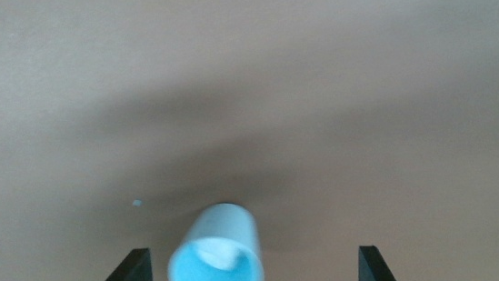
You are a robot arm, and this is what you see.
In the gripper's frame, the blue cup's up/down displacement from the approach line is 10.1 centimeters down.
For alignment with the blue cup, the direction of travel is left.
To be level with the blue cup, the gripper must still advance 15.9 centimeters.
